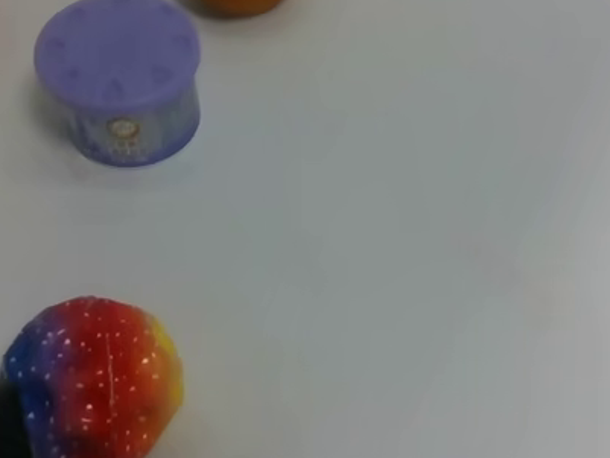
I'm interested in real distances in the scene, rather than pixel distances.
A straight line from the spot at (507, 382) to the spot at (540, 323) would be 3.5 centimetres long.
The camera sees the spot at (239, 85) at a depth of 50.8 centimetres.
Of the spot at (540, 323) and the spot at (455, 26), the one sitting further away is the spot at (455, 26).
The spot at (548, 257) appears at a camera distance of 43.7 centimetres.
As far as I can tell, the spot at (516, 337) is 41.4 centimetres from the camera.
